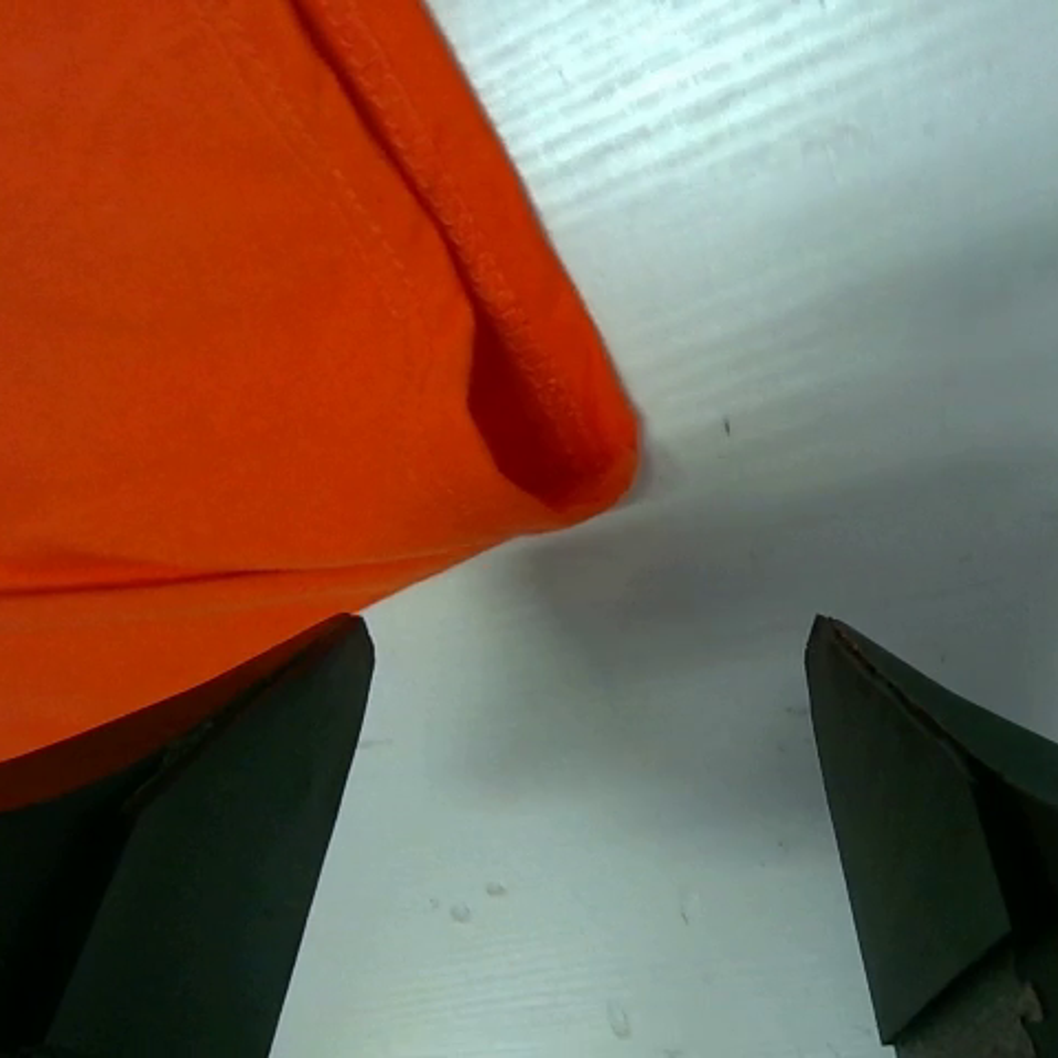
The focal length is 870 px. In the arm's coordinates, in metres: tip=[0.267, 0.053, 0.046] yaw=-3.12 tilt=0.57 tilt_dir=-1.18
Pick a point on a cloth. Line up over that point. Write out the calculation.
Cloth: pixel (263, 358)
Where the gripper would land: (634, 562)
Gap right in the picture ≈ -0.077 m
Gap up in the picture ≈ 0.041 m
Picture right, in the arm's axes = (cos(yaw), sin(yaw)) = (cos(-3.12), sin(-3.12)) = (-1.000, -0.022)
Picture up, in the arm's axes = (-sin(yaw), cos(yaw)) = (0.022, -1.000)
Move = gap right · picture right + gap up · picture up = -0.077 · (-1.000, -0.022) + 0.041 · (0.022, -1.000) = (0.078, -0.039) m
Goal = tip + move = (0.267, 0.053) + (0.078, -0.039) = (0.345, 0.014) m
Length of the move = √(0.078² + (-0.039)²) = 0.087 m
Already lined up (within 0.02 m)? 0.087 ≥ 0.02, so no
